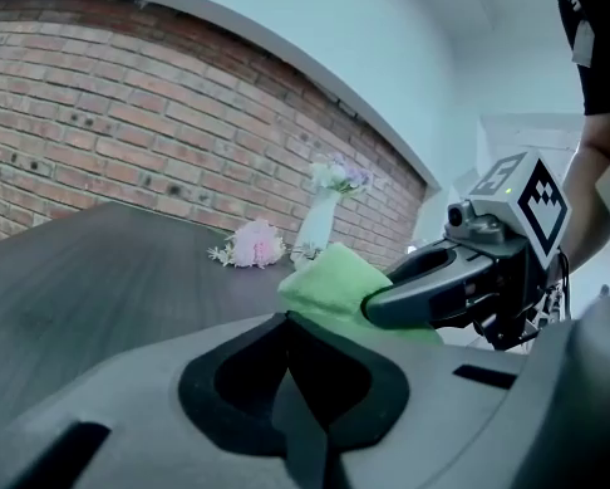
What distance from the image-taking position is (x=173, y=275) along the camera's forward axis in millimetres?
228

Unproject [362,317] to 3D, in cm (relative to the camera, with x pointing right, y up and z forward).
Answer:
(4.9, -6.2, 15.9)

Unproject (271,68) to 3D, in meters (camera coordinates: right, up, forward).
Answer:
(-0.105, 0.643, 0.522)

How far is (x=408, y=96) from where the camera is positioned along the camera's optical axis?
784 millimetres

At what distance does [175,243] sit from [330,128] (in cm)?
74.2

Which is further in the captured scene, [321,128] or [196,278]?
[321,128]

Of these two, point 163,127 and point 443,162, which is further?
point 443,162

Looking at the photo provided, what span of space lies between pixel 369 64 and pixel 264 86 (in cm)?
47.8

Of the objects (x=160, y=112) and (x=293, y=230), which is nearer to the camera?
(x=160, y=112)

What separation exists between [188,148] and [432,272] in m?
0.648

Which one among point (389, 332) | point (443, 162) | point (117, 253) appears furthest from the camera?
point (443, 162)

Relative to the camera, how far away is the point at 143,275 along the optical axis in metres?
0.192

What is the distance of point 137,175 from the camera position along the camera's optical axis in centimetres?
41.5

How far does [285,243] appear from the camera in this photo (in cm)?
77.1

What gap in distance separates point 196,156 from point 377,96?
76.9 centimetres

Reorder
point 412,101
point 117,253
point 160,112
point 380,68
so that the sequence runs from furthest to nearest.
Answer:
point 412,101
point 380,68
point 160,112
point 117,253

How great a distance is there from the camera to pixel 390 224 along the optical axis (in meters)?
1.158

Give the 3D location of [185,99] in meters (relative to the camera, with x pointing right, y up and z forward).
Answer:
(-0.363, 0.442, 0.418)

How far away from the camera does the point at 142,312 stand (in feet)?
0.464

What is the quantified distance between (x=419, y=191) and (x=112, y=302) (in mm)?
1603

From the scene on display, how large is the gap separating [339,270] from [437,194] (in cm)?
149.7

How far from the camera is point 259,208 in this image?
665 millimetres

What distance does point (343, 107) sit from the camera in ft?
2.418
